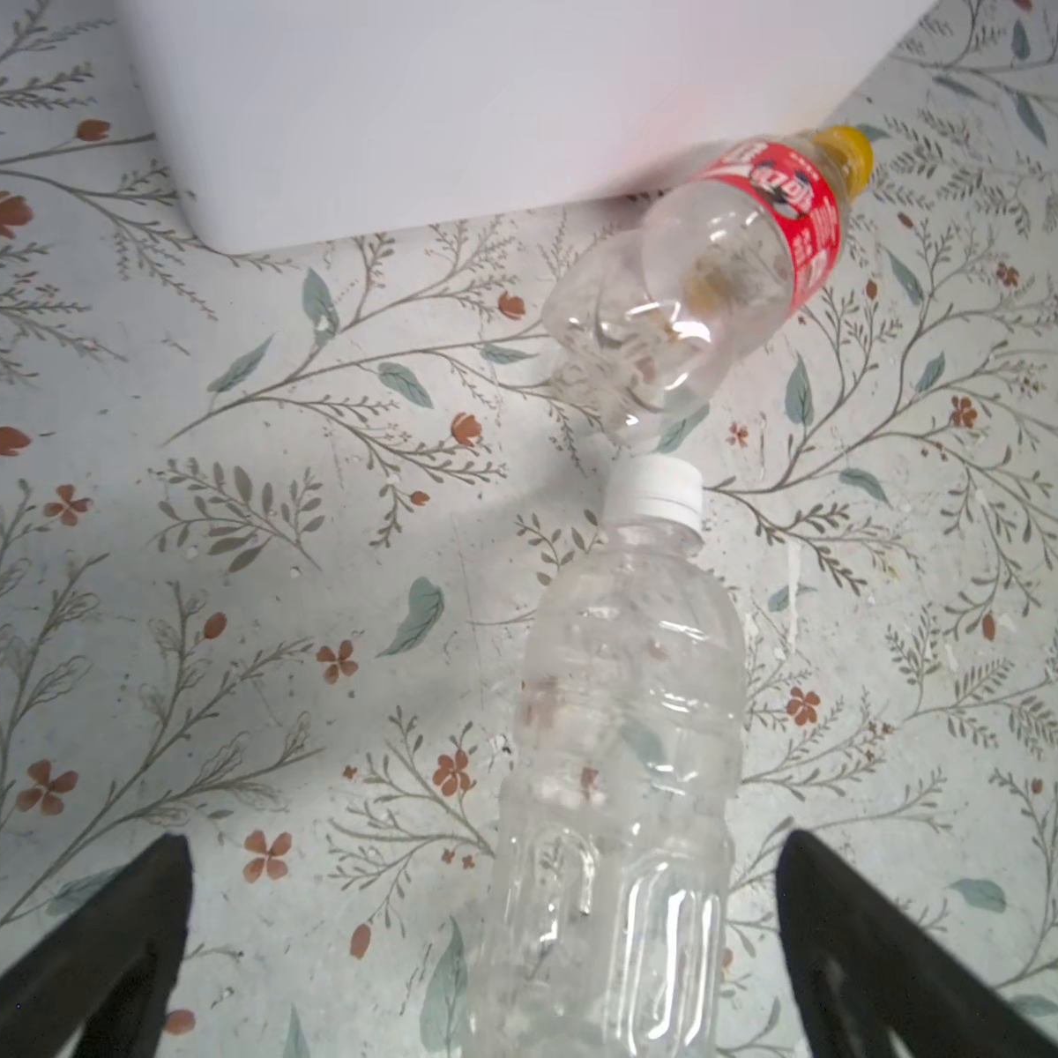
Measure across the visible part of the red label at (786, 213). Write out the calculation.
Real size ≈ 5.2 cm
Opposite edges: (737, 145), (828, 272)
Size in the image = √((828 - 737)² + (272 - 145)²) = 156 px
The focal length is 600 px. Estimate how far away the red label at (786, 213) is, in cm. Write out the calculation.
Distance from the camera = focal length · real size / size in the image = 600 · 5.2 / 156 = 20.0 cm
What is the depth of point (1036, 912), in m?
0.229
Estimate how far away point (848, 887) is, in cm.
7.9
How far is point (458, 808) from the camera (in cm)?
18.8
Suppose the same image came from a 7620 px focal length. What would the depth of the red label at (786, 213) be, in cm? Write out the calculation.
Distance from the camera = focal length · real size / size in the image = 7620 · 5.2 / 156 = 254.0 cm
